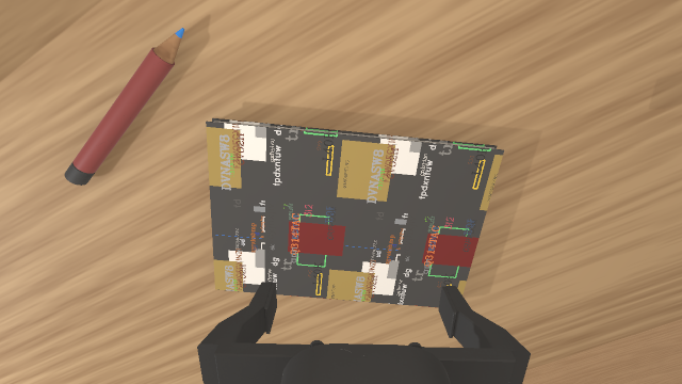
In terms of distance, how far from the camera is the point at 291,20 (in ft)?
0.68

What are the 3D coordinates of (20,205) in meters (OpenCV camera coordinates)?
(-0.242, 0.010, 0.256)

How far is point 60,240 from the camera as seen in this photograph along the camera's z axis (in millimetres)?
268

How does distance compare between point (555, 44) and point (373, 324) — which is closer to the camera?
point (555, 44)

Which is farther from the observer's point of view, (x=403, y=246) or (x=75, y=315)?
(x=75, y=315)

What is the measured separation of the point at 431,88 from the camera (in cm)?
22.2

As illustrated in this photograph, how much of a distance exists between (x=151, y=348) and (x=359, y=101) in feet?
0.94

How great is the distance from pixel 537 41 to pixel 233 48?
0.19 metres

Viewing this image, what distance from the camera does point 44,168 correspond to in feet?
0.80

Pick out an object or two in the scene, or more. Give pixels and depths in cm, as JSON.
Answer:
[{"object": "marker", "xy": [124, 110], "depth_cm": 21.5}, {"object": "book", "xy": [345, 211], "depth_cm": 24.3}]

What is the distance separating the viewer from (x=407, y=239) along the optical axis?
0.25m

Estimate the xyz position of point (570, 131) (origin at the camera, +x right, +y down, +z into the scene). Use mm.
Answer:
(157, -41, 232)

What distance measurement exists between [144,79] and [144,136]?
0.04m

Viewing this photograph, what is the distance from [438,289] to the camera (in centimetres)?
26.8

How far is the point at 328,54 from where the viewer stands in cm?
21.5

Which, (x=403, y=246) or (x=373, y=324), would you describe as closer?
(x=403, y=246)

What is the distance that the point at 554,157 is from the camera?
0.24m

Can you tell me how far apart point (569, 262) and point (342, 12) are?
0.26 meters
